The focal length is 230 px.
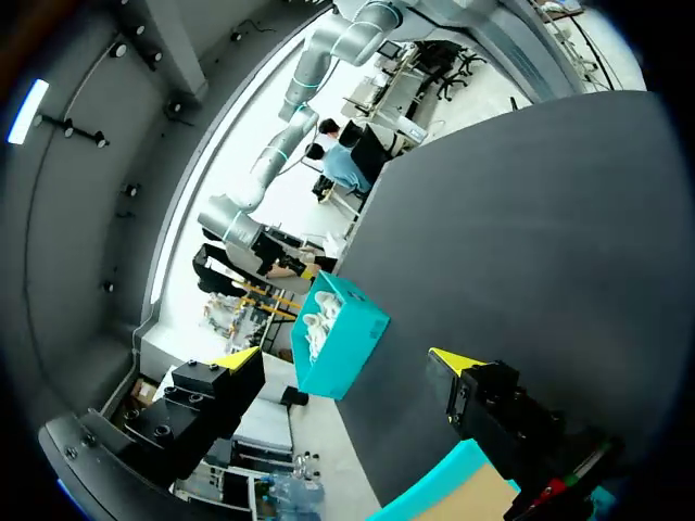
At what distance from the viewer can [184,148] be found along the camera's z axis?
7.407 feet

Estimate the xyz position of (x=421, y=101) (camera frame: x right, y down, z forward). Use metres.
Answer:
(1.411, -3.032, 3.258)

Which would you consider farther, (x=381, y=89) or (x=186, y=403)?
(x=381, y=89)

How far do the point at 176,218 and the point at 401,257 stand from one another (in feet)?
10.052

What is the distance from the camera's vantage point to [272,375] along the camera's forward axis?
283.5 centimetres

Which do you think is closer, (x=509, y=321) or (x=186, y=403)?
(x=186, y=403)

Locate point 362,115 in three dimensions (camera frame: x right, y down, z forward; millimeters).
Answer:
(264, -2355, 3034)

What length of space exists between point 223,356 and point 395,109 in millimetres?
4859

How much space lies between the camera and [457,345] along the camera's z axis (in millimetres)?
365

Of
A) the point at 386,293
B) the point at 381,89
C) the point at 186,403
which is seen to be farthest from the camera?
the point at 381,89

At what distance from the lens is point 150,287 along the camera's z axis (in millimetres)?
2379

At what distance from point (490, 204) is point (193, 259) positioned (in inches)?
98.91

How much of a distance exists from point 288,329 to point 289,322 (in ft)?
0.414

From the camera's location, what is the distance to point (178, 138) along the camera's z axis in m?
2.189

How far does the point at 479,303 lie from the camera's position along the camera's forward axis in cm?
36.1

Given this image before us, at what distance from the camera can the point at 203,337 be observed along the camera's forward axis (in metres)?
3.161

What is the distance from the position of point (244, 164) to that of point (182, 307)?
245.3cm

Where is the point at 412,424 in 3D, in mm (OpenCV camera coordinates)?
(130, 309, 354)

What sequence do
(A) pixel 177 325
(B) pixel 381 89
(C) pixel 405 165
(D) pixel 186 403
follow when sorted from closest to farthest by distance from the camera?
(D) pixel 186 403, (C) pixel 405 165, (B) pixel 381 89, (A) pixel 177 325

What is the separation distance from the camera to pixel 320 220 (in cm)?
330.0

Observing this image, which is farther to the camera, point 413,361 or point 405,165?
point 405,165

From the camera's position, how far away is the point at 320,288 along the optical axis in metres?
0.893

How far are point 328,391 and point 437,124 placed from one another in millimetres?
3348
